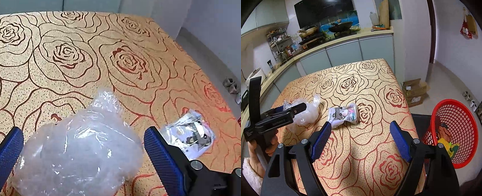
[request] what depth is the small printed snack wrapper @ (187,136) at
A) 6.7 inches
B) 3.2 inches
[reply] A
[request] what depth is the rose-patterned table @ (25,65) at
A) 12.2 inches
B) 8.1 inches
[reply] B
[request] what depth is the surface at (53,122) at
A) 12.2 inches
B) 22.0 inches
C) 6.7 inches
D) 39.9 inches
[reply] C
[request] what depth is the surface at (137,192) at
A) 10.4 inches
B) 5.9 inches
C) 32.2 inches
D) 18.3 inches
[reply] B
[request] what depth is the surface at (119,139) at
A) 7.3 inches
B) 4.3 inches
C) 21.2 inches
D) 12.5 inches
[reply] B
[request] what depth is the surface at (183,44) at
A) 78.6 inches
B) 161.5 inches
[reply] A
